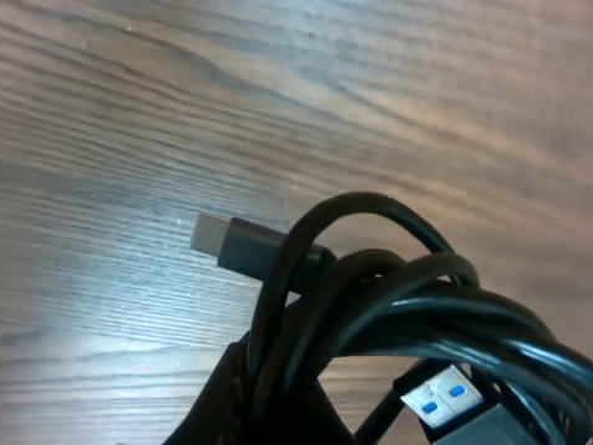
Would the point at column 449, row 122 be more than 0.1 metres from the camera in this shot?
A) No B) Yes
B
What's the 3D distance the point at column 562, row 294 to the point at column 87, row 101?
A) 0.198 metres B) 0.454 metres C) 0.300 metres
C
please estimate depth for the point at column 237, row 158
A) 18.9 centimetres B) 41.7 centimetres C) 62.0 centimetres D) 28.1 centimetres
A
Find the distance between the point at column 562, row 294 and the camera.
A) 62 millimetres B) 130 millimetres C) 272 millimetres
C
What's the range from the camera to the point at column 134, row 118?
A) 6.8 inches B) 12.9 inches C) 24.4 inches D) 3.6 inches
A
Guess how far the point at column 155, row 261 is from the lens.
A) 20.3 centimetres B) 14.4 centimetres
A
